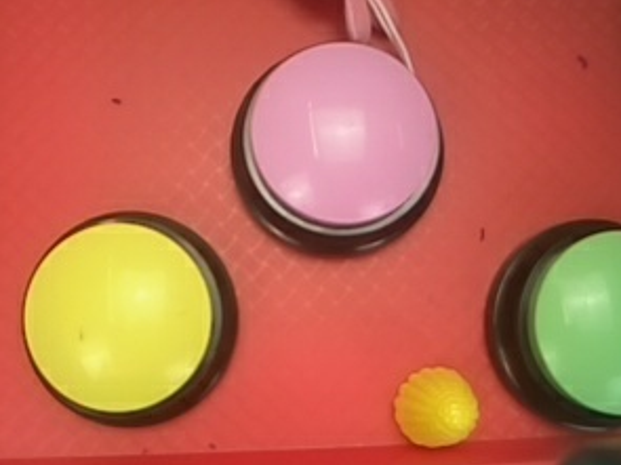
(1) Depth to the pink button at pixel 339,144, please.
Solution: 10.7 inches.
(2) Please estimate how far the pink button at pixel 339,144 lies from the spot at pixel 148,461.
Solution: 5.8 inches.
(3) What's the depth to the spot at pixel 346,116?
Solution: 10.7 inches.
